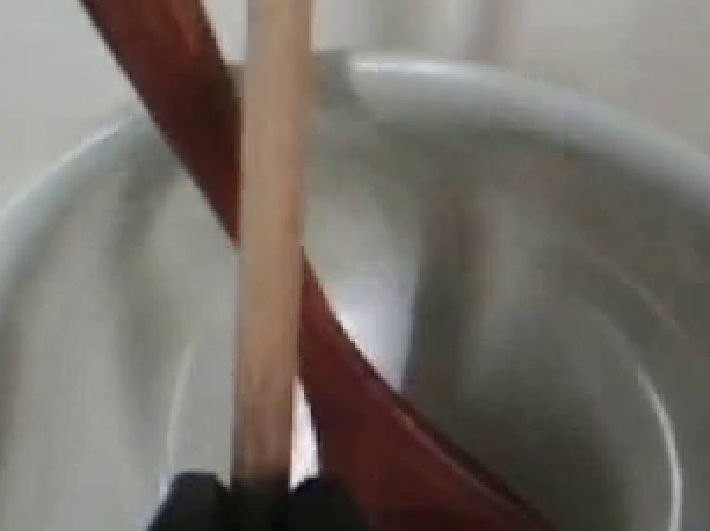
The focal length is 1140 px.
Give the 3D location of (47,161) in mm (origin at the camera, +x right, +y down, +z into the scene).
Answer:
(-53, -18, 192)

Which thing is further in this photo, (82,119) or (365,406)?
(82,119)

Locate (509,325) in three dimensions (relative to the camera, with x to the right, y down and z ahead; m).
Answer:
(0.023, 0.009, 0.175)

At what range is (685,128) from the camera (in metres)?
0.166

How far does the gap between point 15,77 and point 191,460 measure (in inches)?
2.81

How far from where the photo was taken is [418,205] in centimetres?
17.6

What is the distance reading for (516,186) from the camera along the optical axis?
0.173m

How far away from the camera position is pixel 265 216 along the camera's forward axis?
108 millimetres

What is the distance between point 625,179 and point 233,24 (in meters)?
0.063

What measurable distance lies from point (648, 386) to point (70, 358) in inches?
3.35

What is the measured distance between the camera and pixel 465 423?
0.585 feet

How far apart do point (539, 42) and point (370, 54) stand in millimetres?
25

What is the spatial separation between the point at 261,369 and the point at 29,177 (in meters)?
0.099

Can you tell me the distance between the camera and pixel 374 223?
17.8 centimetres

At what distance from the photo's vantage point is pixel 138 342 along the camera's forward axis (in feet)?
0.589

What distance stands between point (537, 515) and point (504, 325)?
2.9cm

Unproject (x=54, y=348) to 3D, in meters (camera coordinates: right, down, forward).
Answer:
(-0.045, 0.013, 0.168)

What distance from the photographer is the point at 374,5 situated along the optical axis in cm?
17.3

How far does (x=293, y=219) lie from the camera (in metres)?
0.109
